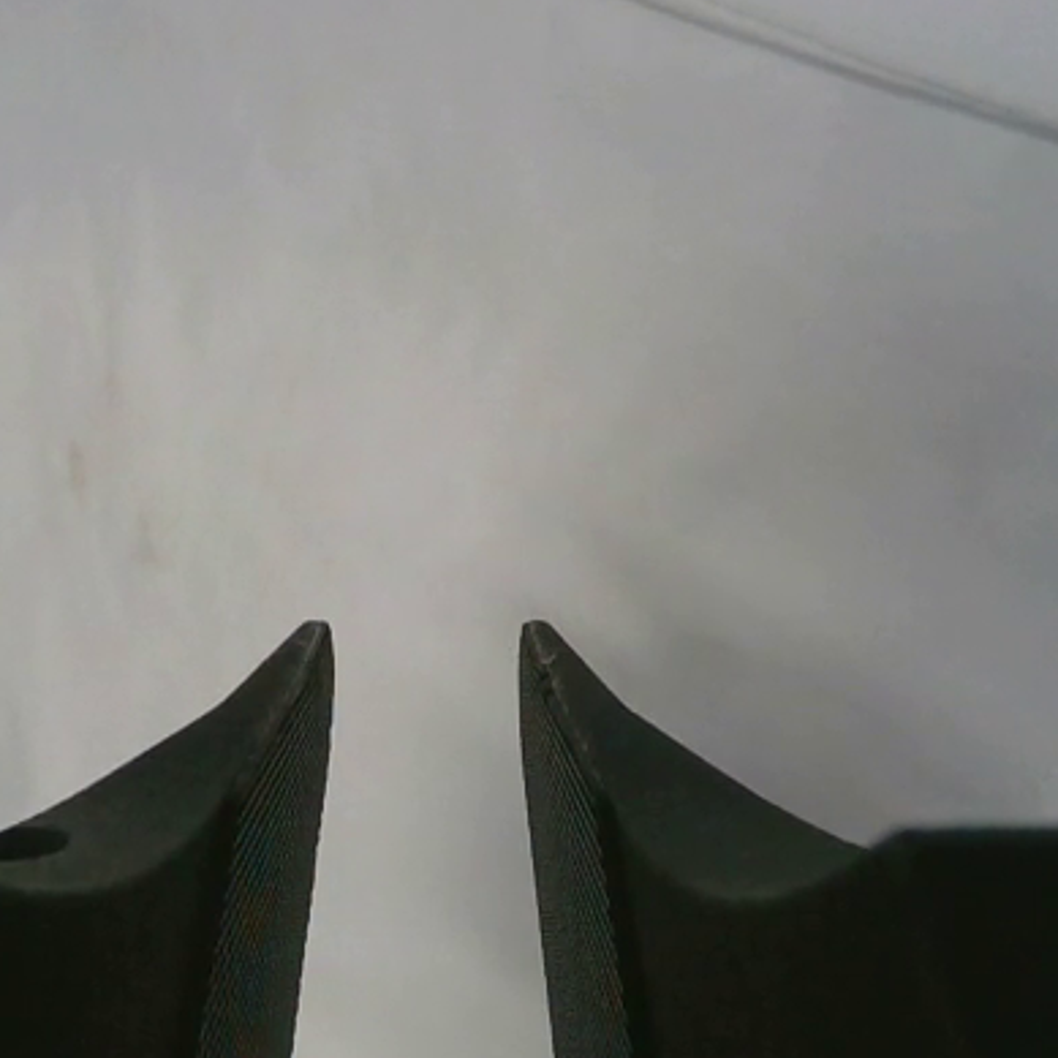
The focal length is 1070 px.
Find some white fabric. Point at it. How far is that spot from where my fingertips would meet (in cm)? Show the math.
Where the fingertips would meet: pixel (423, 644), depth: about 14.9 cm
White fabric: pixel (303, 262), depth: about 23.6 cm
Forward = object depth - fingertip depth = 23.6 - 14.9 = 8.7 cm
Right of the fingertips: about -2.7 cm
Down from the fingertips: about -7.3 cm
Distance = sqrt(forward^2 + right^2 + down^2) = sqrt(8.7^2 + (-2.7)^2 + (-7.3)^2) = 11.7 cm
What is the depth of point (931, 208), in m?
0.164
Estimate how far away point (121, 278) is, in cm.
27.0
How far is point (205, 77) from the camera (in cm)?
25.1
